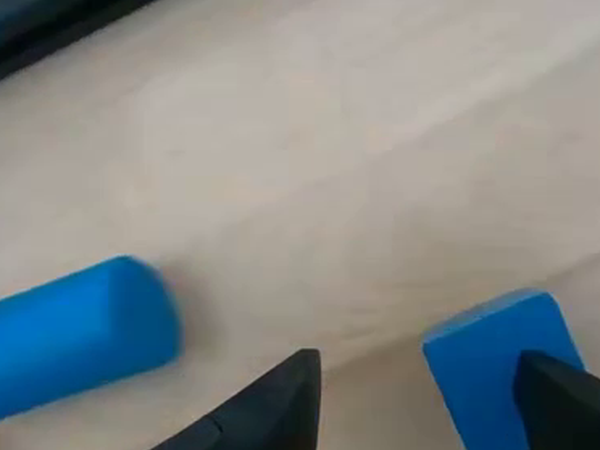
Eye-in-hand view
The blue cube @ x=499, y=375 is positioned to the gripper's right.
Compared with the fingertips, the blue cylinder @ x=29, y=349 sits off to the side by 88 millimetres to the left.
The axial distance from the jaws to the blue cylinder @ x=29, y=349 is 10 millimetres.
Seen from the camera, the blue cube @ x=499, y=375 lies at a depth of 109 millimetres.
